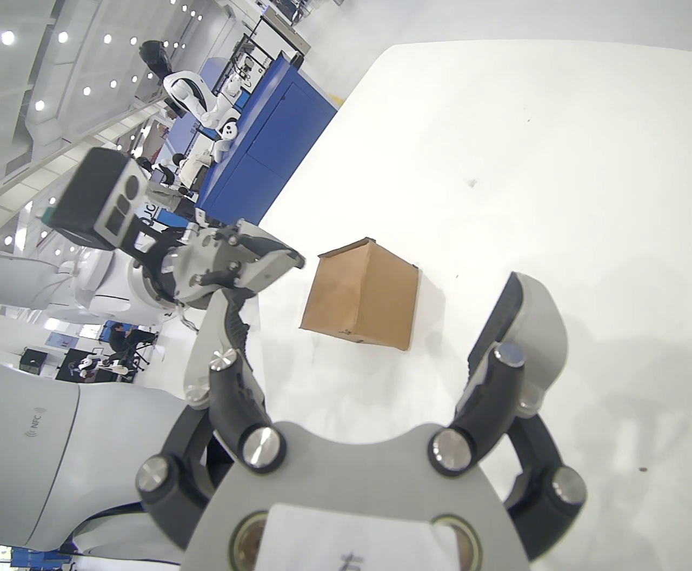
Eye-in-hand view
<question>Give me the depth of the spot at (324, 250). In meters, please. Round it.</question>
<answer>It's about 0.43 meters away.</answer>
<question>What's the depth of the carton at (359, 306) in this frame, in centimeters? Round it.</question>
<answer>Depth: 22 centimeters.</answer>
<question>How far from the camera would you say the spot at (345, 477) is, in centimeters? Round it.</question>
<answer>Roughly 5 centimeters from the viewpoint.</answer>
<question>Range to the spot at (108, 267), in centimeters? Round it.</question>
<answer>Maybe 25 centimeters.</answer>
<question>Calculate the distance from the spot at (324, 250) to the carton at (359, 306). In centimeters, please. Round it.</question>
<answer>Somewhere around 23 centimeters.</answer>
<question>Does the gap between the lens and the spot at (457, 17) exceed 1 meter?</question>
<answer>Yes.</answer>
